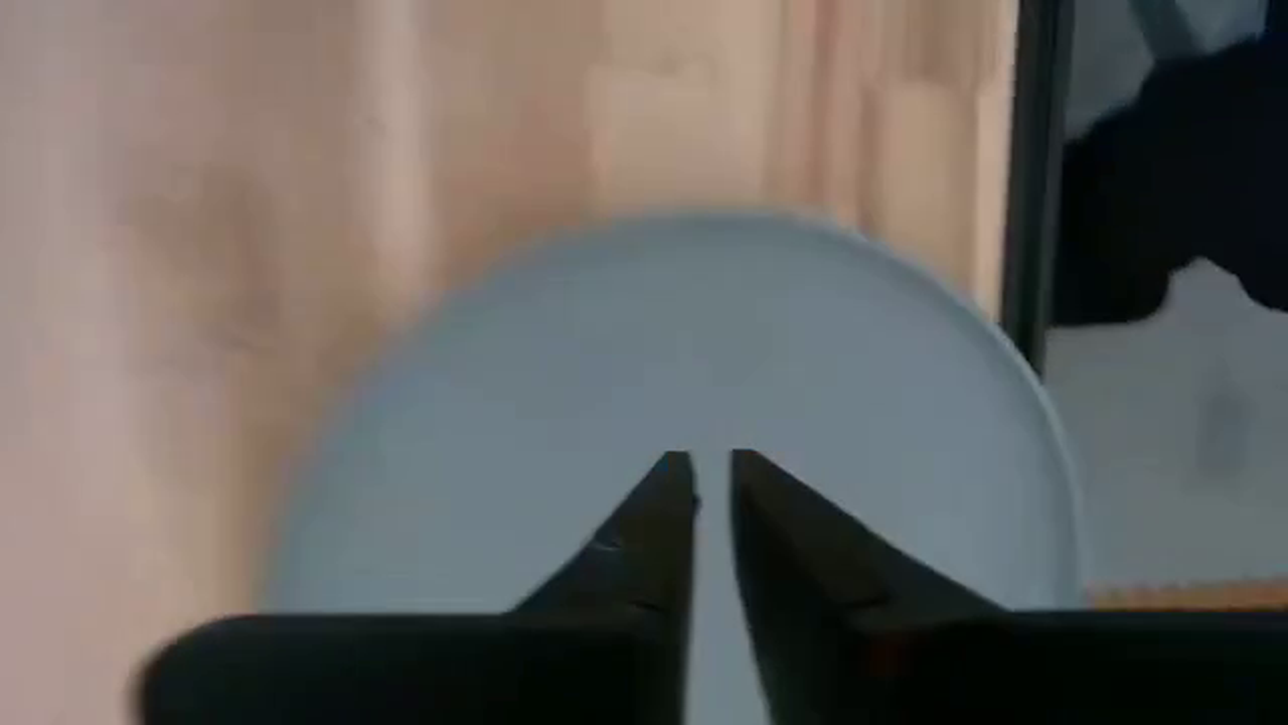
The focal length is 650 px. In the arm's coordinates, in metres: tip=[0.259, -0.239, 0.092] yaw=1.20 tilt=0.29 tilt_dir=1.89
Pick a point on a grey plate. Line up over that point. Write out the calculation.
Grey plate: at (685, 345)
Going straight down, the gripper lands at: (614, 383)
Error right in the picture ≈ 0.023 m
Error up in the picture ≈ 0.011 m
Picture right, in the arm's axes = (cos(yaw), sin(yaw)) = (cos(1.20), sin(1.20)) = (0.362, 0.932)
Picture up, in the arm's axes = (-sin(yaw), cos(yaw)) = (-0.932, 0.362)
Move = error right × picture right + error up × picture up = 0.023 × (0.362, 0.932) + 0.011 × (-0.932, 0.362) = (-0.002, 0.025) m
Goal = tip + move = (0.259, -0.239) + (-0.002, 0.025) = (0.257, -0.214) m
Length of the move = √((-0.002)² + 0.025²) = 0.025 m
Already lined up (within 0.02 m)? 0.025 ≥ 0.02, so no
